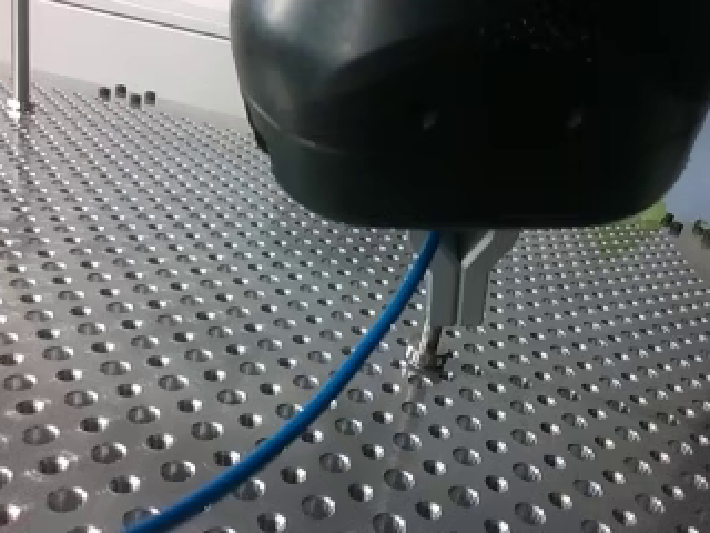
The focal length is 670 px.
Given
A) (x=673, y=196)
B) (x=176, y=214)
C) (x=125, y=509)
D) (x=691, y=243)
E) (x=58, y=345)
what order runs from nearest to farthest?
(x=125, y=509), (x=58, y=345), (x=176, y=214), (x=691, y=243), (x=673, y=196)

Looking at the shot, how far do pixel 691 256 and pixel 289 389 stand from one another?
39.1 centimetres

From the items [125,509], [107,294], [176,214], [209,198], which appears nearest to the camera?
[125,509]

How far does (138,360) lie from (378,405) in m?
0.084

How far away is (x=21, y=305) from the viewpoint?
258mm

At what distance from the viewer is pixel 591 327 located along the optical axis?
34.1cm

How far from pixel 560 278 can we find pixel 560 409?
15.9 cm

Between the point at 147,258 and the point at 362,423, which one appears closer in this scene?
the point at 362,423

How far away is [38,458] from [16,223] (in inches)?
6.97

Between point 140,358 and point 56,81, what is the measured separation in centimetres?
50.7

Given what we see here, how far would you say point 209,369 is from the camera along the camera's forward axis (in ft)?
0.783

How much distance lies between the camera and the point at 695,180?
2.592ft

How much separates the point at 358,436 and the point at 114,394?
0.254 feet

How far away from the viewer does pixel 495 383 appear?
26.4cm

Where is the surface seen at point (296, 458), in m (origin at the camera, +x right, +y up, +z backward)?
(-0.017, -0.057, -0.201)

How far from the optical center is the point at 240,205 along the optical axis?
41.6 centimetres

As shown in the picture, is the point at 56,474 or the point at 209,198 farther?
the point at 209,198

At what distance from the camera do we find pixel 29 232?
32.7 centimetres

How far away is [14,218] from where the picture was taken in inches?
13.14

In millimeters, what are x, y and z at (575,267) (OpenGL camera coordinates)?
(141, -1, -423)

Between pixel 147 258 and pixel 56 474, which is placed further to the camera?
pixel 147 258

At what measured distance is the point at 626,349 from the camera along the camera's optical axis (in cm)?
31.7

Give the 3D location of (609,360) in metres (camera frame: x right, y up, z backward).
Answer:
(0.117, -0.043, -0.303)
